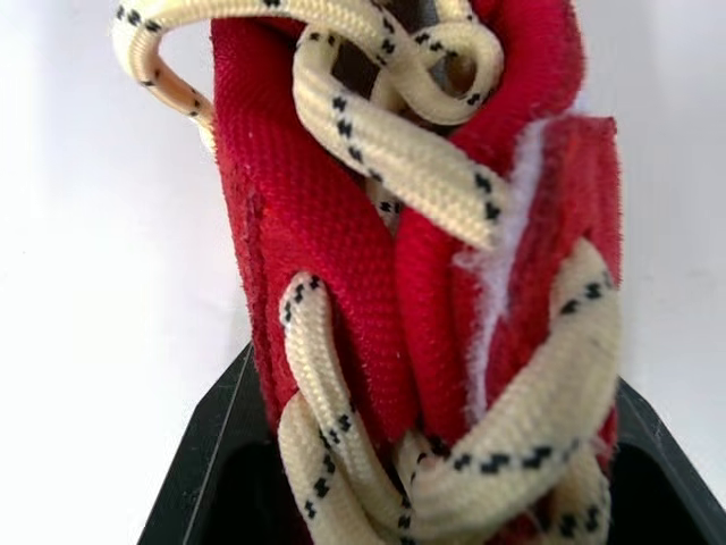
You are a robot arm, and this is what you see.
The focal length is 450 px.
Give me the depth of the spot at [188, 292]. 10 centimeters.
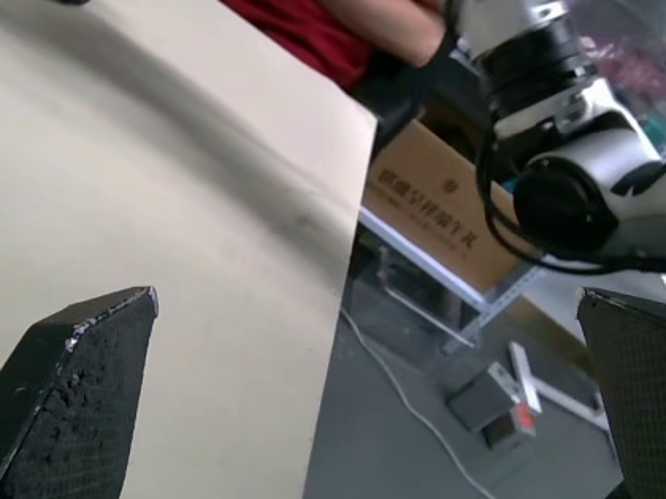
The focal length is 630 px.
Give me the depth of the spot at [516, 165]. 39 centimeters.
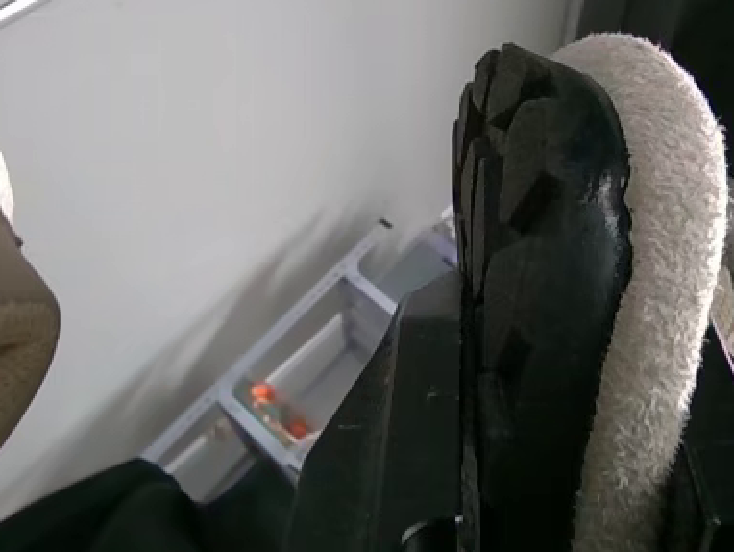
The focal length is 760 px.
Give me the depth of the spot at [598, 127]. 6 centimeters.
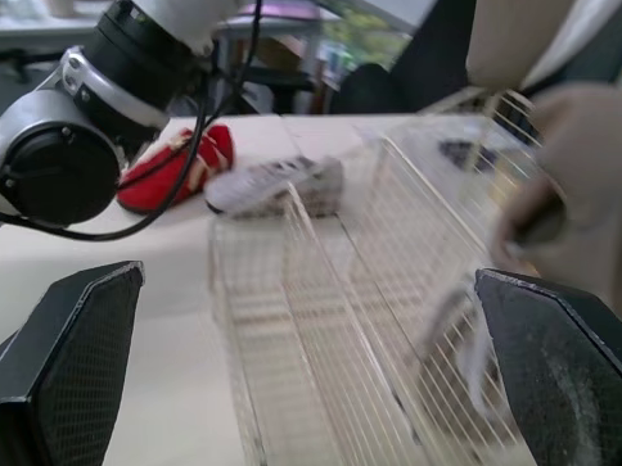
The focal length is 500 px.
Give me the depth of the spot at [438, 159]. 70 centimeters.
